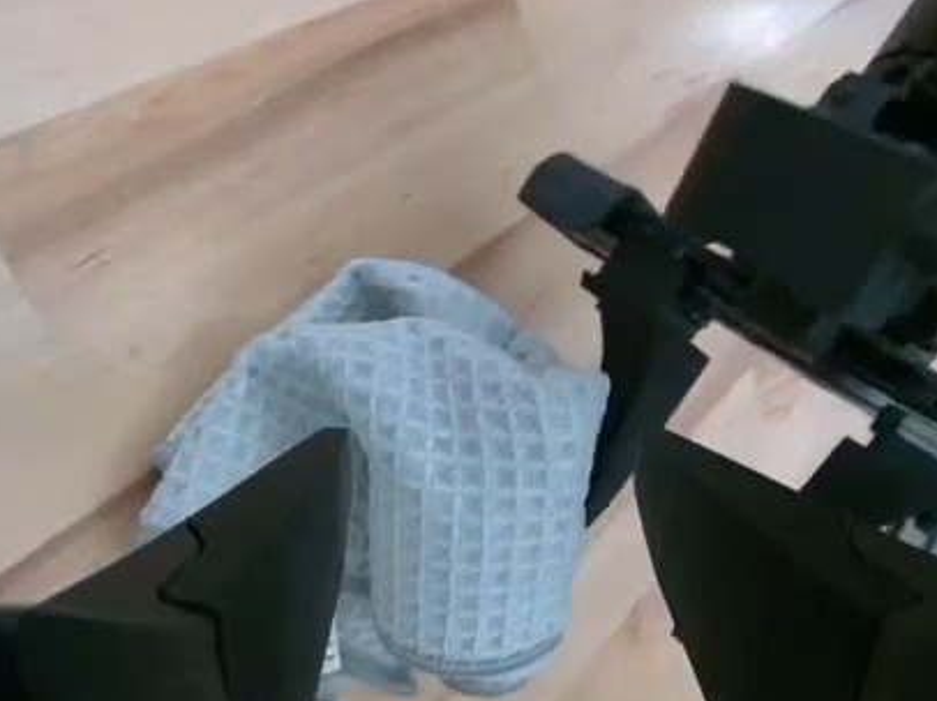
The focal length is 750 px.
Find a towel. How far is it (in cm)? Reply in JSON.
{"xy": [435, 471], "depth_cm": 17.0}
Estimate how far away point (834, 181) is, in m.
0.135
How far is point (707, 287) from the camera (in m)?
0.194
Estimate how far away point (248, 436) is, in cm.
19.2
